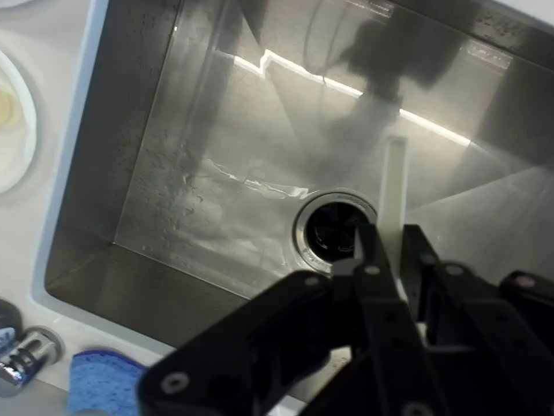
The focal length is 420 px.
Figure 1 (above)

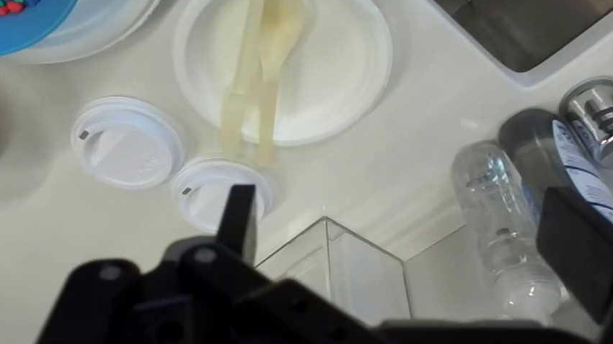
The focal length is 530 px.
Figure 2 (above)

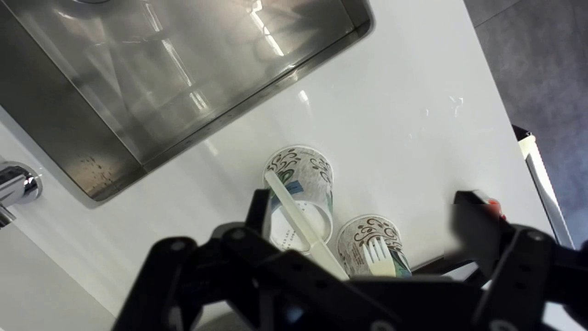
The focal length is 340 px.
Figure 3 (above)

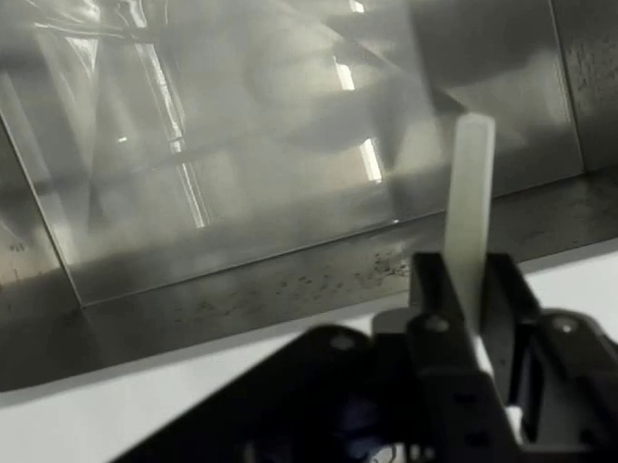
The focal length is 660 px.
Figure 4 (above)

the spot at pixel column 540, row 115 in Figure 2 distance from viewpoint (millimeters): 410
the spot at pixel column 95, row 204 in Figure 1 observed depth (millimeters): 512
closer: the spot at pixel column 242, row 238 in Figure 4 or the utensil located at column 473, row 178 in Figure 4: utensil located at column 473, row 178 in Figure 4
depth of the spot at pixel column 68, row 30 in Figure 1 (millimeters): 369
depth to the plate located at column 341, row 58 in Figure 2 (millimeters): 379
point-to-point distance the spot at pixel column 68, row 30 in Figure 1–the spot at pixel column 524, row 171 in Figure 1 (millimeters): 501
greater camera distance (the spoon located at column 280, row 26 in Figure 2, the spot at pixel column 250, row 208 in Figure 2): spoon located at column 280, row 26 in Figure 2
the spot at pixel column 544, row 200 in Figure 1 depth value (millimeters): 497
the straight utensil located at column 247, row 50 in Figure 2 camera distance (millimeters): 361
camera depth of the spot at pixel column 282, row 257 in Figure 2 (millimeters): 527
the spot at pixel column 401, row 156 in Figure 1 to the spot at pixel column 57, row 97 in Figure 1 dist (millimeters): 341
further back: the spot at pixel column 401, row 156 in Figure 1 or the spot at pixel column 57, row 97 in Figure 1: spot at pixel column 57, row 97 in Figure 1
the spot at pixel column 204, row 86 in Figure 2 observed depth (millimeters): 382
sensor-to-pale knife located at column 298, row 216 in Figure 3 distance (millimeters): 303
